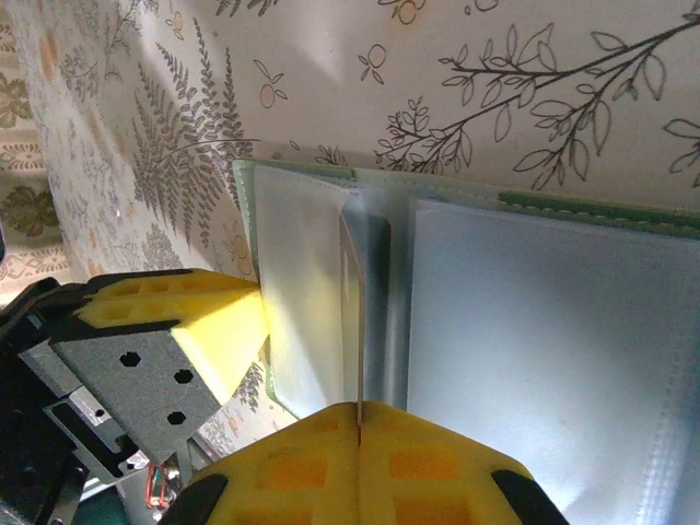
Q: How much more remote from the camera is point (162, 31) than point (626, 148)?
A: Point (162, 31) is farther by 4.8 in.
Q: Next, the distance between point (410, 79) and point (162, 31).
A: 5.9 in
Q: At what distance from the camera does point (138, 171) appear?
A: 10.3 in from the camera.
Q: How far does point (410, 79) lie from the point of view of this shot?
A: About 4.0 in.
Q: depth of point (596, 211)
A: The camera is 3.1 in from point (596, 211).
Q: Estimate the camera's range to point (608, 188).
A: It's 3.0 in away.
